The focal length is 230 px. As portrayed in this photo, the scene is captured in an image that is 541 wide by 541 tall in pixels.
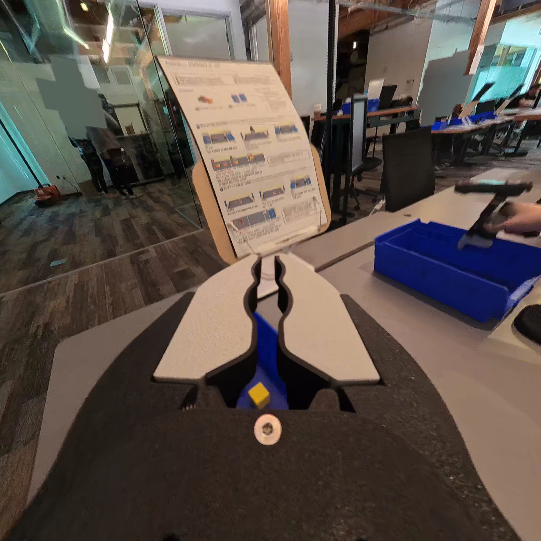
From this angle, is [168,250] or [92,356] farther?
[168,250]

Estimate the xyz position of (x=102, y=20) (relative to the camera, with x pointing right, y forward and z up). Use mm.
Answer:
(-2564, 3468, 3817)

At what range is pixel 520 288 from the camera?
0.464m

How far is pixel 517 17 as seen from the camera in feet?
15.282

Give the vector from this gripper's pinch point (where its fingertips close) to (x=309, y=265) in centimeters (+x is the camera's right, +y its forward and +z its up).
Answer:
(12.3, 56.5, 0.9)

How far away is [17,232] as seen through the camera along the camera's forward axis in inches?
143.21

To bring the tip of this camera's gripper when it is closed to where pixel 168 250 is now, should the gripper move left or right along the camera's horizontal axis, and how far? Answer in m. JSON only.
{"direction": "left", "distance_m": 1.142}

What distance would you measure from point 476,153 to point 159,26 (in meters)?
6.020

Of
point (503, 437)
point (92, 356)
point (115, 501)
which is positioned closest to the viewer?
point (115, 501)

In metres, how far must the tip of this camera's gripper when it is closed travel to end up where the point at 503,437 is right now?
0.433

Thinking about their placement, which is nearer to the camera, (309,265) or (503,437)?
(503,437)

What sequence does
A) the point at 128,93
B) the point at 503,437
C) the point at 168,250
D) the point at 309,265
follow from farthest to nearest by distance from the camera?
the point at 128,93 → the point at 168,250 → the point at 309,265 → the point at 503,437

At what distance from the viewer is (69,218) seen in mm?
4039

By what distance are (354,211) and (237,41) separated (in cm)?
308.3

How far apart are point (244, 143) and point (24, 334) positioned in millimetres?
2176

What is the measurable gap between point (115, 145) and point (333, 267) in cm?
544.6

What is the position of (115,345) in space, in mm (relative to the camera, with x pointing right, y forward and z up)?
(-347, 508, -168)

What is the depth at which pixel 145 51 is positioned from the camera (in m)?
2.279

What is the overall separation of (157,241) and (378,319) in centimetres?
284.2

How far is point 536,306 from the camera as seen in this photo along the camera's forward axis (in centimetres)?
47.1

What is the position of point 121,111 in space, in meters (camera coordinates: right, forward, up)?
(-2.885, 4.397, 3.081)

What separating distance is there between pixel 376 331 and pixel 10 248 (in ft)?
15.458

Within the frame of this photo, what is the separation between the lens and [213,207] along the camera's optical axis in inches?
18.46

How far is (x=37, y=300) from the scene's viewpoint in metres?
1.974

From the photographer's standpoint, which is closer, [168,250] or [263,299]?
[263,299]

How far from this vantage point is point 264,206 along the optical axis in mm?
526

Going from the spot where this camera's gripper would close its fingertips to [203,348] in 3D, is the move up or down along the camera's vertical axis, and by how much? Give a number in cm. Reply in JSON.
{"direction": "down", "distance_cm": 3.2}
